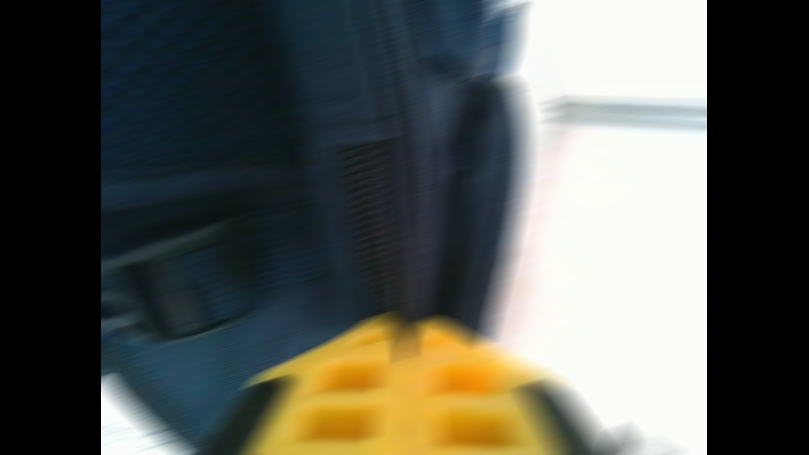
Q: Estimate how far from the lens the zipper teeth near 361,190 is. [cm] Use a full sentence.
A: The z-distance from the camera to the zipper teeth near 361,190 is 8.5 cm.
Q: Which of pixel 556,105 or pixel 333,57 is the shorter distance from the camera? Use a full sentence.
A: Between pixel 556,105 and pixel 333,57, the one that comes first in depth is pixel 333,57.
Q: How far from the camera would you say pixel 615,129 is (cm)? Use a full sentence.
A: The camera's distance to pixel 615,129 comes out to 63.1 cm.
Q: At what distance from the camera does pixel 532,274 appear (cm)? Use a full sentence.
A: The camera sees pixel 532,274 at a depth of 67.2 cm.
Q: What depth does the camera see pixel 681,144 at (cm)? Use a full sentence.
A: Pixel 681,144 has a depth from the camera of 57.9 cm.
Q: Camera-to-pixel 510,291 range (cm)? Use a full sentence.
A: The distance between the lens and pixel 510,291 is 69.0 cm.
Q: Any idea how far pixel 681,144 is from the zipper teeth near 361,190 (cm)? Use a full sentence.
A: The distance separating pixel 681,144 and the zipper teeth near 361,190 is roughly 68.1 cm.
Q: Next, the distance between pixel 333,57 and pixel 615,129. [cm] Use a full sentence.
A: Measured in 3D, the distance from pixel 333,57 to pixel 615,129 is 68.6 cm.
